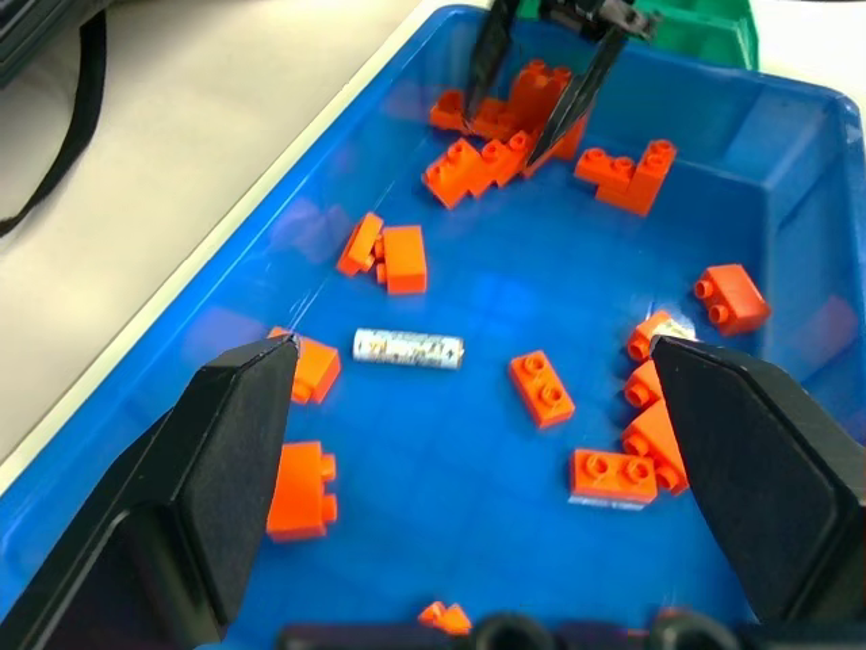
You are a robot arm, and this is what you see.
Input: The battery at pixel (x=380, y=345) width, in centimeters?
Output: Just about 1.3 centimeters.
